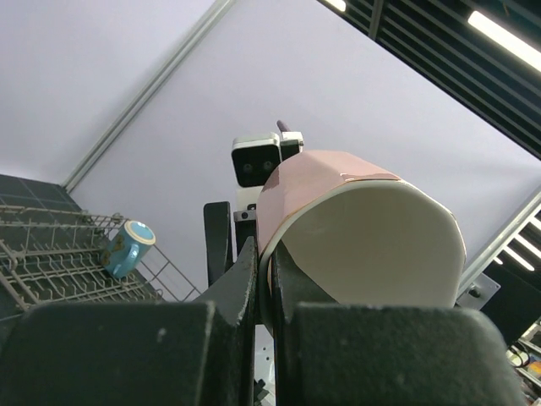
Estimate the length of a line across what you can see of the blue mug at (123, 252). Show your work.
True size ≈ 13.4 cm
Edges: (108, 271), (145, 225)
Size in the image = sqrt((145 - 108)^2 + (271 - 225)^2) = 59 px
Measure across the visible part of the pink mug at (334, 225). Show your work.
True size ≈ 8.9 cm
Edges: (256, 212), (464, 248)
Size in the image = sqrt((464 - 256)^2 + (248 - 212)^2) = 211 px
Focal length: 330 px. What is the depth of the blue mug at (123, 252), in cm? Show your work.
Distance = focal length * true size / size in the image = 330 * 13.4 / 59 = 74.9 cm
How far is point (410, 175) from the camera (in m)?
0.86
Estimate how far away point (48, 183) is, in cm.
94.4
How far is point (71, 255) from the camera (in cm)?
73.1
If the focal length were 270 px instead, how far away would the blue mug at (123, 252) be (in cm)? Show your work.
Distance = focal length * true size / size in the image = 270 * 13.4 / 59 = 61.3 cm
